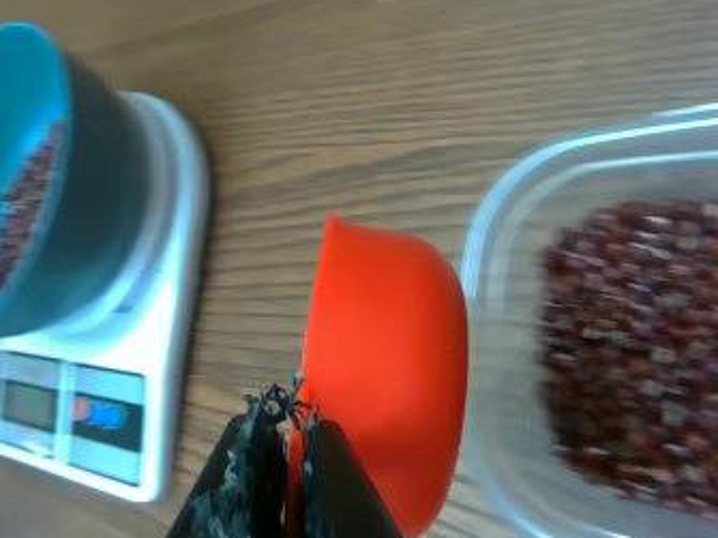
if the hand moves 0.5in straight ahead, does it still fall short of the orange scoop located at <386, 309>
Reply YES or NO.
YES
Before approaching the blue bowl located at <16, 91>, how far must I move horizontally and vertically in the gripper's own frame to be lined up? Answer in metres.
left by 0.171m, down by 0.041m
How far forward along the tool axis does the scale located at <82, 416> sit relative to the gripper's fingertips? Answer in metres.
around 0.222m
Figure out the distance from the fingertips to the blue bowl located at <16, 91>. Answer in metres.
around 0.367m
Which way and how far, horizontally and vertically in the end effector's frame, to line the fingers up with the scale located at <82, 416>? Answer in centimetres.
left by 12.2cm, down by 19.4cm
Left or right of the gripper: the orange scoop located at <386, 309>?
right
